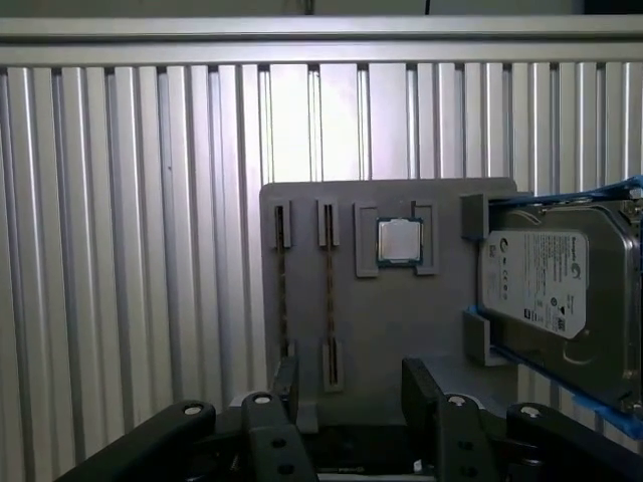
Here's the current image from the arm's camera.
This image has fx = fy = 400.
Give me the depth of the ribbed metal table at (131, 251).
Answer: Estimated at 31.1 cm.
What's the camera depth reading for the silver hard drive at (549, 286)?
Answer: The depth is 22.8 cm.
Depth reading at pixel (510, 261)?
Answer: Around 26.4 cm.
